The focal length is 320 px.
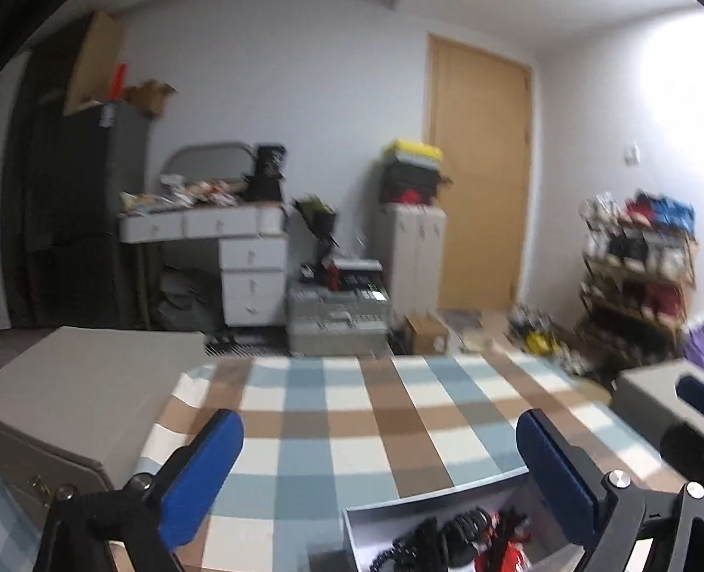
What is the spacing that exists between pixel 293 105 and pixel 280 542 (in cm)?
218.1

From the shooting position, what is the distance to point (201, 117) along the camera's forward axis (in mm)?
1769

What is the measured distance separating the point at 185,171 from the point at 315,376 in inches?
72.79

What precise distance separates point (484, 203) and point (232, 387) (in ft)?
7.208

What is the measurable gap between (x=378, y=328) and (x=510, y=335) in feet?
2.979

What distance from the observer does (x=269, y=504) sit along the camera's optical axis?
0.258 meters

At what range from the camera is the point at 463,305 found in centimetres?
234.7

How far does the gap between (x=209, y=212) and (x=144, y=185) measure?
2.748 feet

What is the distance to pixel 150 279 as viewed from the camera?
177.6 cm

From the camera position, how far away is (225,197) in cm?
160.1

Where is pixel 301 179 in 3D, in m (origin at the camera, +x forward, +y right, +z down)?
(1.972, -0.333, -0.689)

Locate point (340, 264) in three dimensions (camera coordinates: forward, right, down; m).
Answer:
(1.452, -0.053, -0.098)

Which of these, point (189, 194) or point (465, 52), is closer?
point (189, 194)

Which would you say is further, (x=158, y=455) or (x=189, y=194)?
(x=189, y=194)

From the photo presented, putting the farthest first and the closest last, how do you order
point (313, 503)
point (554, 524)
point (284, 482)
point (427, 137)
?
point (427, 137), point (284, 482), point (313, 503), point (554, 524)

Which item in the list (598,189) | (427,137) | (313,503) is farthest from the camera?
(427,137)

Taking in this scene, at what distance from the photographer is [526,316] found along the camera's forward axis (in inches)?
77.00

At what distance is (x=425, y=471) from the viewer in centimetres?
31.2

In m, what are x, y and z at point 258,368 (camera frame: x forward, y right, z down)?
(0.536, -0.167, 0.141)

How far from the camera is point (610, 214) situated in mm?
1213

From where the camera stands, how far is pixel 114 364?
410 millimetres

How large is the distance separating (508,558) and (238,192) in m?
1.874

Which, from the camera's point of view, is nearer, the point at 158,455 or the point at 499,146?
the point at 158,455
